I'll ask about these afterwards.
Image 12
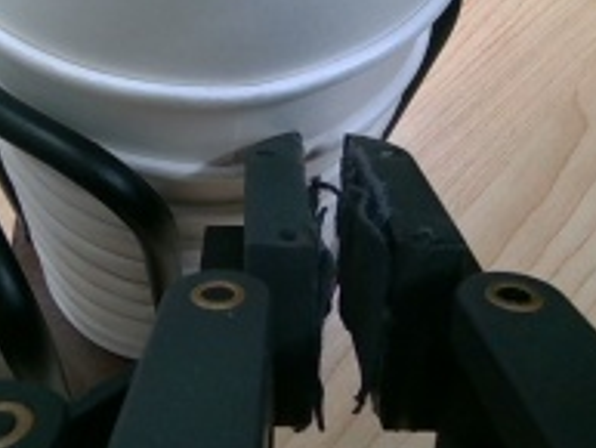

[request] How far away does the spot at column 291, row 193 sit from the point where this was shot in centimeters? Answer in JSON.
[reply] {"estimate_cm": 8.5}
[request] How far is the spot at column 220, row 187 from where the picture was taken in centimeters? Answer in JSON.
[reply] {"estimate_cm": 9.6}
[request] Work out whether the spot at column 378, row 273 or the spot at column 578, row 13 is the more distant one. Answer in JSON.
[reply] {"estimate": "spot at column 578, row 13"}
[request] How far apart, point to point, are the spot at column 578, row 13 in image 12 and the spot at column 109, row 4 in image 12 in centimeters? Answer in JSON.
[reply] {"estimate_cm": 30.4}
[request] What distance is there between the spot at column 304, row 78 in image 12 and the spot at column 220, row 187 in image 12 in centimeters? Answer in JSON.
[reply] {"estimate_cm": 2.2}
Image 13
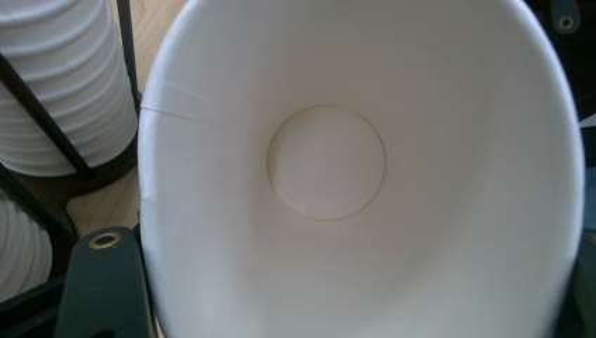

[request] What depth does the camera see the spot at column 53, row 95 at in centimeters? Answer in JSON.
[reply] {"estimate_cm": 14.0}
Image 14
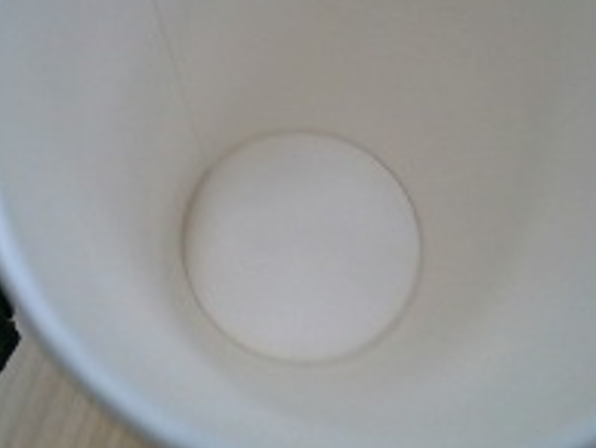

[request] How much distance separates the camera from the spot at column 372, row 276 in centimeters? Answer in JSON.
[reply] {"estimate_cm": 13.2}
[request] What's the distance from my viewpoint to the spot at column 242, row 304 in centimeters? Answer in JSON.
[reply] {"estimate_cm": 13.4}
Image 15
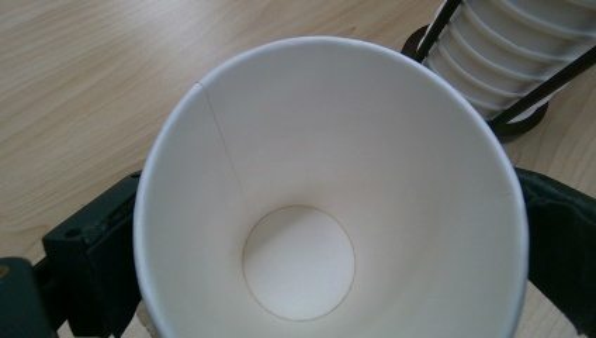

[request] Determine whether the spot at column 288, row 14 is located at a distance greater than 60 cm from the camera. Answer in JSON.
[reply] {"estimate": false}
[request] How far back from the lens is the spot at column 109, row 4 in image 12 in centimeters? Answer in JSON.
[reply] {"estimate_cm": 7.0}
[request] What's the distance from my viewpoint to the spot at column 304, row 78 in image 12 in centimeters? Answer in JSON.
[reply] {"estimate_cm": 8.3}
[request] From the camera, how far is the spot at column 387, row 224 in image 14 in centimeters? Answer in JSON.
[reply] {"estimate_cm": 12.8}
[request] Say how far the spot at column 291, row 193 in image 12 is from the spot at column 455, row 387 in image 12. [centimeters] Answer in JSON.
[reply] {"estimate_cm": 3.0}
